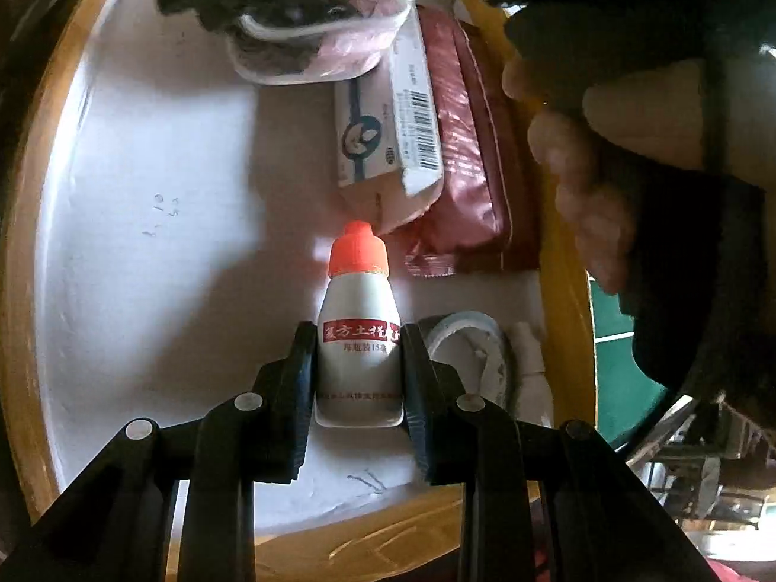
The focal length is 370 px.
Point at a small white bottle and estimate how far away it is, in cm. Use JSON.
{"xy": [359, 392], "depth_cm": 9.9}
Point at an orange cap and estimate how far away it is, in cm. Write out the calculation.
Position in the image: (359, 250)
Opposite edges: (331, 249), (385, 248)
Span in the image = √((385 − 331)² + (249 − 248)²) = 54 px
Actual span ≈ 1.8 cm
Depth = focal length × actual span / span in the image = 370 × 1.8 / 54 = 12.3 cm
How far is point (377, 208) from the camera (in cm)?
14.0
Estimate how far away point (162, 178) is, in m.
0.119
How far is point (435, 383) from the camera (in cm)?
8.8
